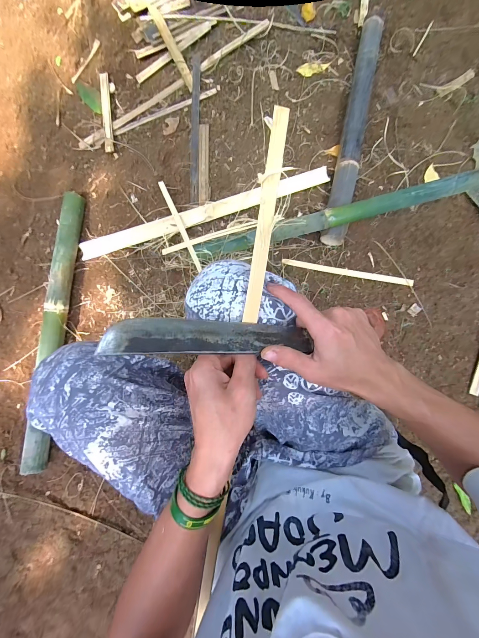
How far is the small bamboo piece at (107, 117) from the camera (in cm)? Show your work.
Edge pixels: (103, 72), (109, 153)
Actual size ≈ 24.0 cm
Size in pixels = √((109 − 103)² + (153 − 72)²) = 81 px
Focal length ≈ 280 px
Distance = focal length × actual size / size in pixels = 280 × 24.0 / 81 = 83.0 cm
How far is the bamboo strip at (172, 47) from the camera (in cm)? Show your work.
Edge pixels: (150, 4), (192, 88)
Actual size ≈ 26.5 cm
Size in pixels = √((192 − 150)² + (88 − 4)²) = 94 px
Distance = focal length × actual size / size in pixels = 280 × 26.5 / 94 = 78.9 cm
